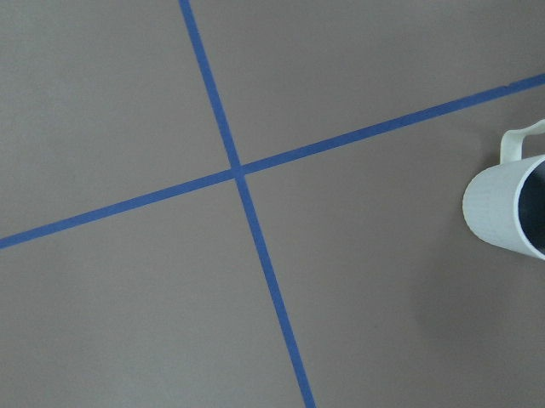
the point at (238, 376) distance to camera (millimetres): 392
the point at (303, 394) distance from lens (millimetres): 389
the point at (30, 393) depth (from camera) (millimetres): 403
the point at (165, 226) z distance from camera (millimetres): 392
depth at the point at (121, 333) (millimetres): 397
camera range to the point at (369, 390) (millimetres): 386
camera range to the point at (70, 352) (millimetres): 400
